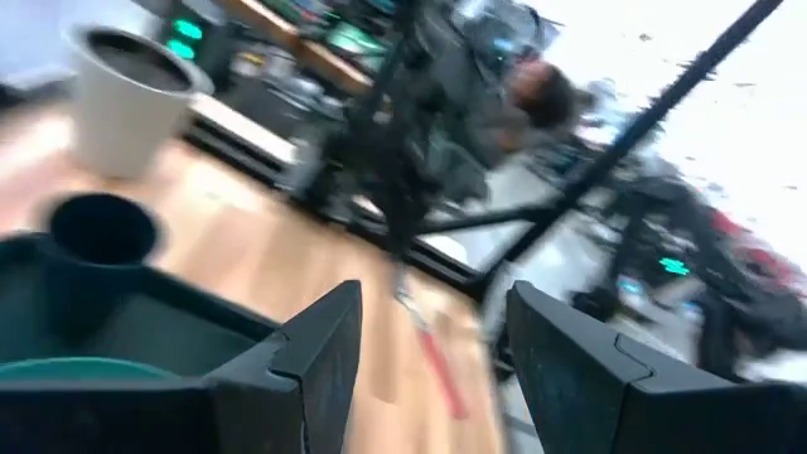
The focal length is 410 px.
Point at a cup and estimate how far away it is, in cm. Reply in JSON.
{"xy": [98, 241], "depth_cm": 33.7}
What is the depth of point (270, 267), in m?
0.539
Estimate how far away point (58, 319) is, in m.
0.334
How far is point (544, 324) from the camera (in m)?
0.083
